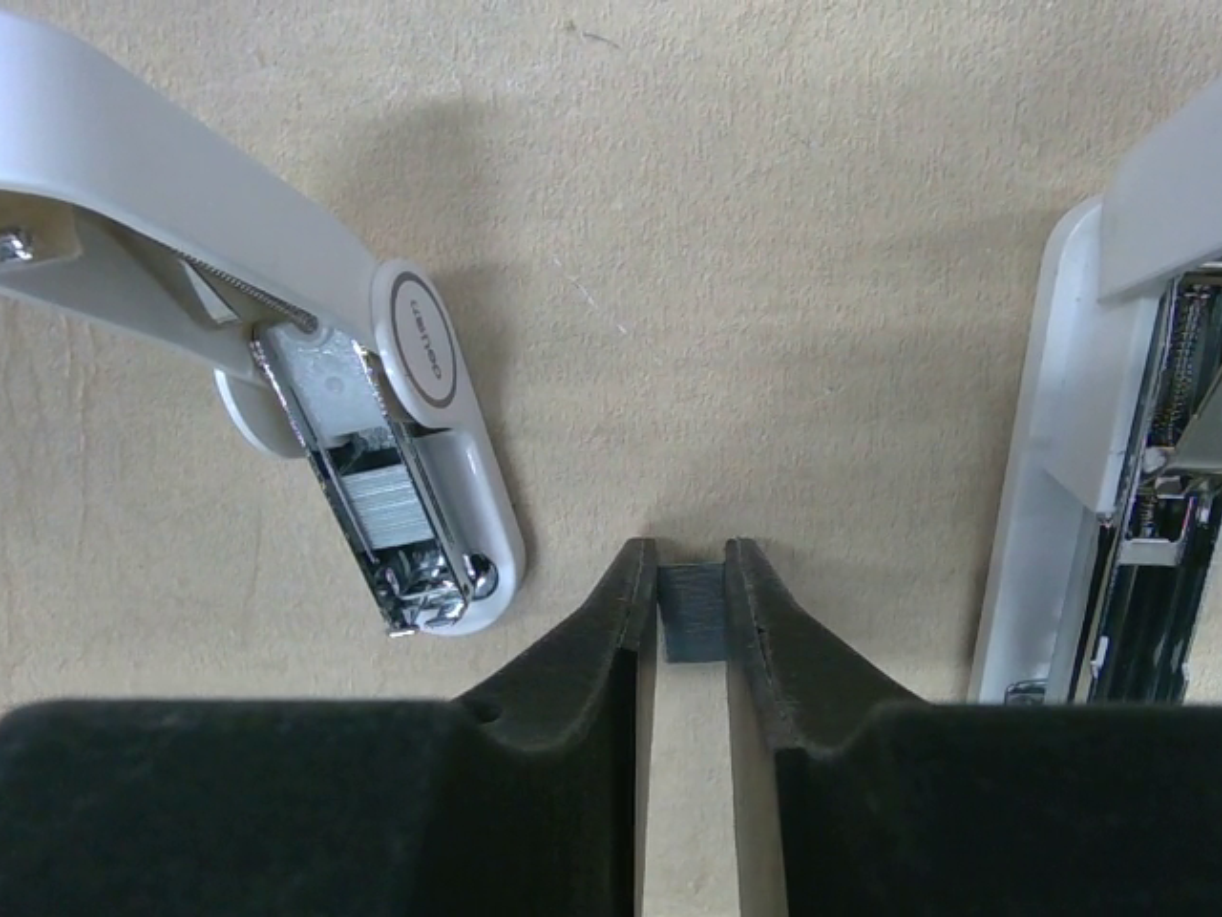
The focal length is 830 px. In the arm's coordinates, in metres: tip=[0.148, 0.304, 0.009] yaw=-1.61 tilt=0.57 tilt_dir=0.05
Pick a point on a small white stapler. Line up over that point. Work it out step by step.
Small white stapler: pixel (63, 195)
Spot straight below the gripper: (693, 550)
Error right in the image ≈ -0.048 m
Error up in the image ≈ 0.061 m
Image right, in the arm's axes = (cos(yaw), sin(yaw)) = (cos(-1.61), sin(-1.61)) = (-0.039, -0.999)
Image up, in the arm's axes = (-sin(yaw), cos(yaw)) = (0.999, -0.039)
Move = error right × image right + error up × image up = -0.048 × (-0.039, -0.999) + 0.061 × (0.999, -0.039) = (0.063, 0.046) m
Goal = tip + move = (0.148, 0.304) + (0.063, 0.046) = (0.211, 0.350) m
Distance to move = √(0.063² + 0.046²) = 0.078 m
Already lined up (within 0.02 m)? 0.078 ≥ 0.02, so no
